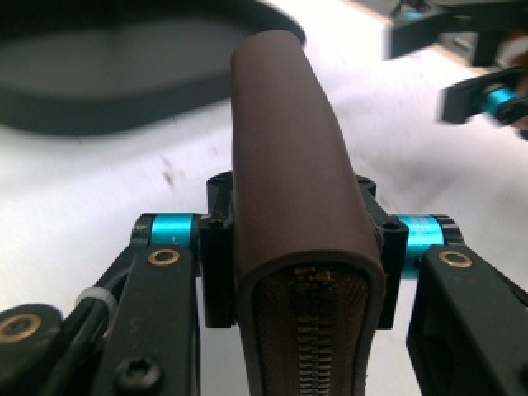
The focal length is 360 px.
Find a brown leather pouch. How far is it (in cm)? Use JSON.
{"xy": [307, 268], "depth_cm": 7.0}
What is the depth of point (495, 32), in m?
0.239
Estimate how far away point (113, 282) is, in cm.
7.8
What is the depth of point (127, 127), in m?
0.226
